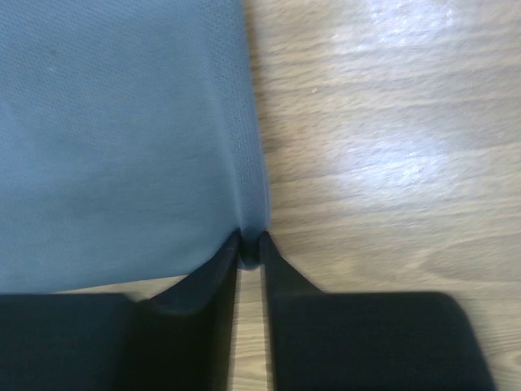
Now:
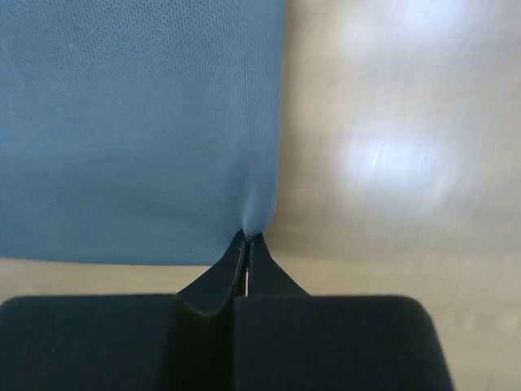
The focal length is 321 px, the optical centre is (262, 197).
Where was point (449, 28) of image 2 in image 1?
[409, 137]
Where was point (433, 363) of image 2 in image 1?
on the gripper
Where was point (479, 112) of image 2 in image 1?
[446, 196]
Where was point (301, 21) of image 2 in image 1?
[283, 143]
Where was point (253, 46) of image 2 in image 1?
[245, 168]
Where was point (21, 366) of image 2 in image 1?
on the gripper
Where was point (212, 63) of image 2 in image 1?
[213, 183]
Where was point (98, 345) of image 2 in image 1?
on the gripper
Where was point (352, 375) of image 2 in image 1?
on the gripper
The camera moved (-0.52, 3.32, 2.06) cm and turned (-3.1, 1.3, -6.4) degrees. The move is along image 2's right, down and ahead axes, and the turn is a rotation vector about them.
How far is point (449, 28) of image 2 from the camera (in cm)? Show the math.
In image 1: (409, 137)
Lens distortion: small
Corrected for the turn = (409, 137) rotated by (3.1, -1.3, 6.4) degrees = (408, 136)
Shift in y = 136 − 28 = 108 px
Pixels from centre = 136 − 197 = -61 px
Depth = (focal length × move down − pixels from centre × move ahead) / shift = (321 × 3.32 − (-61) × 2.06) / 108 = (1065.72 − (-125.66)) / 108 = 1191.38 / 108 = 11.0 cm
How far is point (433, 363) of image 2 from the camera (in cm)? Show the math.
In image 1: it moves with the camera, so can't triangulate
Depth by eye ≈ 2.9 cm
